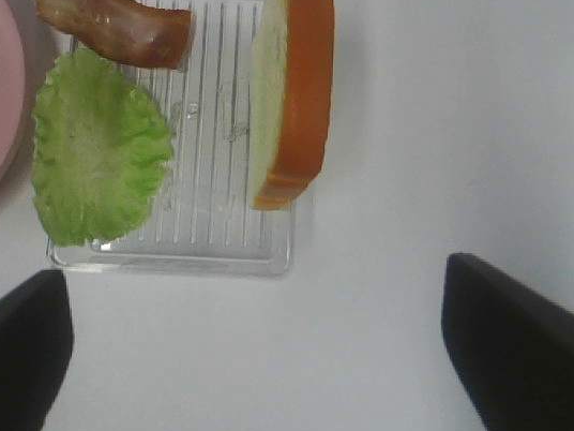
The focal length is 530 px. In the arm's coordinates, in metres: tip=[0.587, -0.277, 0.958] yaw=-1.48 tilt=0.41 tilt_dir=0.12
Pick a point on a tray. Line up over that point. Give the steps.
Tray: at (202, 229)
Spot straight below the gripper: (246, 223)
Offset right in the image ≈ -0.028 m
Offset up in the image ≈ -0.005 m
Image right, in the arm's axes = (cos(yaw), sin(yaw)) = (cos(-1.48), sin(-1.48)) = (0.091, -0.996)
Image up, in the arm's axes = (-sin(yaw), cos(yaw)) = (0.996, 0.091)
Move = offset right × image right + offset up × image up = -0.028 × (0.091, -0.996) + (-0.005) × (0.996, 0.091) = (-0.008, 0.027) m
Goal = tip + move = (0.587, -0.277) + (-0.008, 0.027) = (0.579, -0.250) m
Distance to move = √((-0.008)² + 0.027²) = 0.028 m
Lined up before the move (within 0.02 m)? 0.028 ≥ 0.02, so no
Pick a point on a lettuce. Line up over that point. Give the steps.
Lettuce: at (103, 152)
Spot straight below the gripper: (246, 223)
Offset right in the image ≈ -0.088 m
Offset up in the image ≈ 0.044 m
Image right, in the arm's axes = (cos(yaw), sin(yaw)) = (cos(-1.48), sin(-1.48)) = (0.091, -0.996)
Image up, in the arm's axes = (-sin(yaw), cos(yaw)) = (0.996, 0.091)
Move = offset right × image right + offset up × image up = -0.088 × (0.091, -0.996) + 0.044 × (0.996, 0.091) = (0.036, 0.092) m
Goal = tip + move = (0.587, -0.277) + (0.036, 0.092) = (0.623, -0.185) m
Distance to move = √(0.036² + 0.092²) = 0.099 m
Lined up before the move (within 0.02 m)? 0.099 ≥ 0.02, so no
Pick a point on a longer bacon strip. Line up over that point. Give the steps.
Longer bacon strip: at (126, 31)
Spot straight below the gripper: (246, 223)
Offset right in the image ≈ -0.079 m
Offset up in the image ≈ 0.125 m
Image right, in the arm's axes = (cos(yaw), sin(yaw)) = (cos(-1.48), sin(-1.48)) = (0.091, -0.996)
Image up, in the arm's axes = (-sin(yaw), cos(yaw)) = (0.996, 0.091)
Move = offset right × image right + offset up × image up = -0.079 × (0.091, -0.996) + 0.125 × (0.996, 0.091) = (0.117, 0.090) m
Goal = tip + move = (0.587, -0.277) + (0.117, 0.090) = (0.704, -0.187) m
Distance to move = √(0.117² + 0.090²) = 0.148 m
Lined up before the move (within 0.02 m)? 0.148 ≥ 0.02, so no
